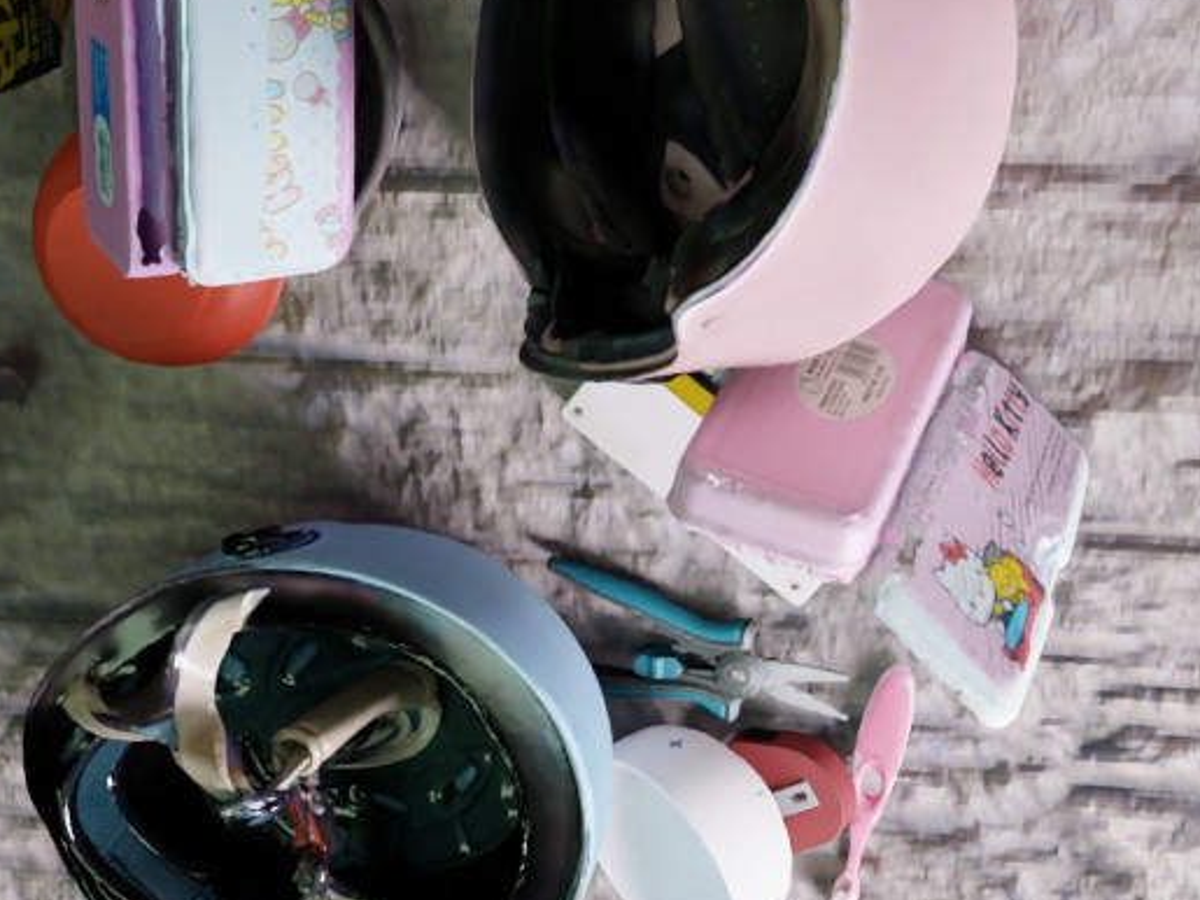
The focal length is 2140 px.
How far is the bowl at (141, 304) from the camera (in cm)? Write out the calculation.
Opposite edges: (37, 186), (255, 339)
Actual size ≈ 11.8 cm
Size in the image = √((255 − 37)² + (339 − 186)²) = 266 px
Depth = focal length × actual size ÷ size in the image = 2140 × 11.8 ÷ 266 = 94.9 cm
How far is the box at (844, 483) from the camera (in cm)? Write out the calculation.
Opposite edges: (694, 432), (1039, 661)
Actual size ≈ 15.5 cm
Size in the image = √((1039 − 694)² + (661 − 432)²) = 414 px
Depth = focal length × actual size ÷ size in the image = 2140 × 15.5 ÷ 414 = 80.1 cm
